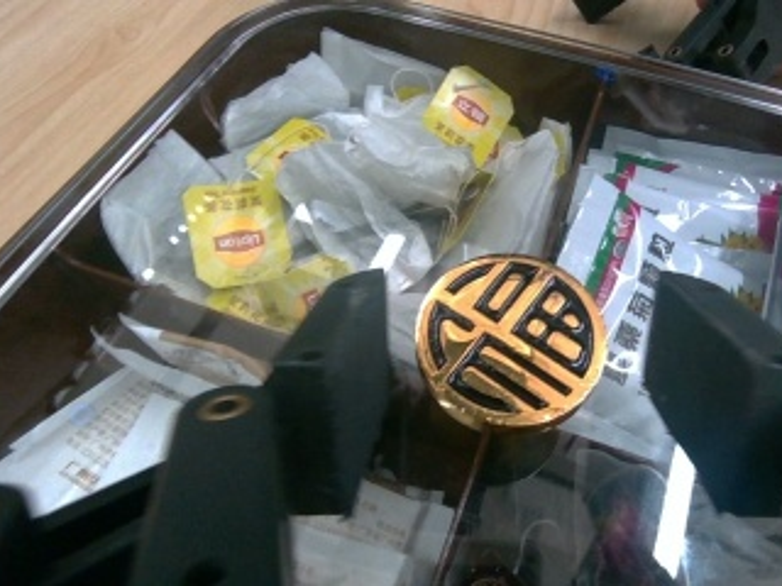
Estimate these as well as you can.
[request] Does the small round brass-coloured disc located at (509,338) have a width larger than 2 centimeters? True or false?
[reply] True.
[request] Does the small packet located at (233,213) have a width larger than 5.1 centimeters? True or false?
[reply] False.
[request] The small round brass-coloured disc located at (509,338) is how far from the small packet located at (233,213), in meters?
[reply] Straight line: 0.112 meters.
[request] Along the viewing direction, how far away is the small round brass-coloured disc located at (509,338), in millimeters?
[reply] Close to 91 millimeters.
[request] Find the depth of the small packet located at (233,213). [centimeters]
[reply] Its depth is about 16.2 centimeters.
